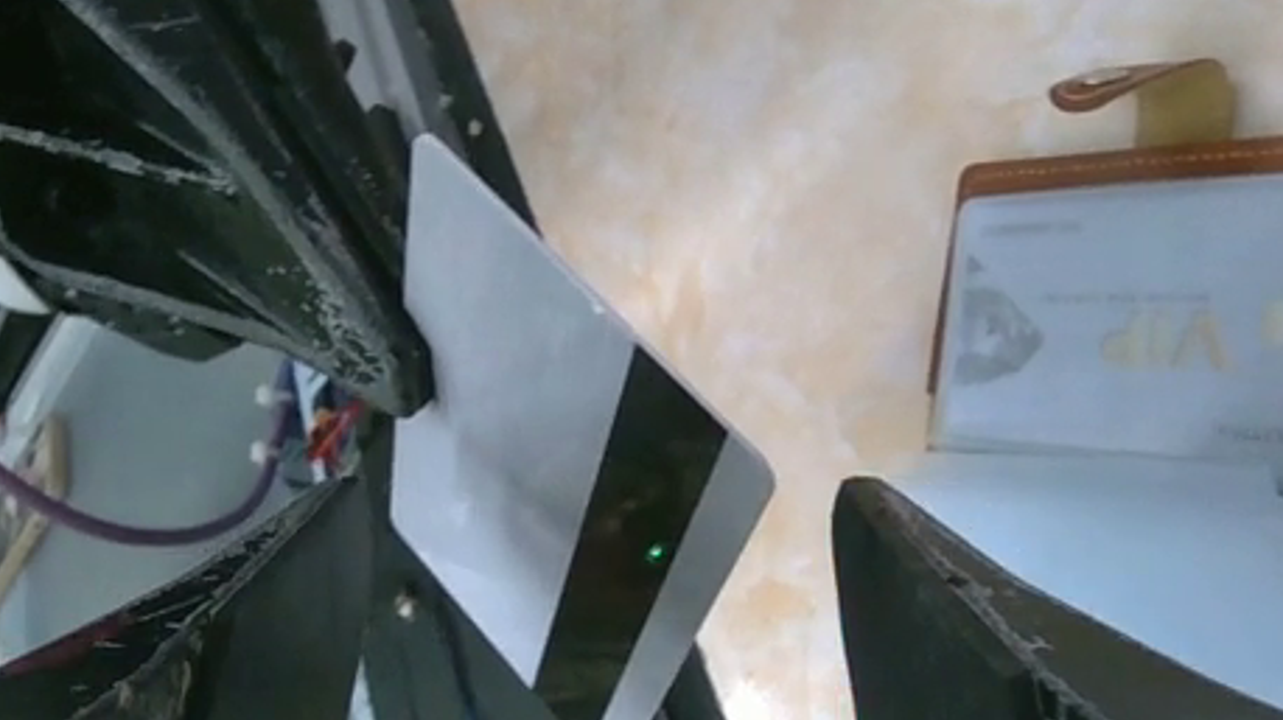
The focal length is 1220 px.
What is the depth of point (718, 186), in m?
0.378
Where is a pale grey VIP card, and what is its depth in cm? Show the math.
Location: (1163, 312)
Opposite edges: (1149, 452), (1176, 181)
Apparent span = sqrt((1176 - 1149)**2 + (452 - 181)**2) = 272 px
Physical span ~ 5.7 cm
Depth = focal length * physical span / apparent span = 1220 * 5.7 / 272 = 25.6 cm
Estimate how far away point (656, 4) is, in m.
0.424
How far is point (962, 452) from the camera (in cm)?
27.9
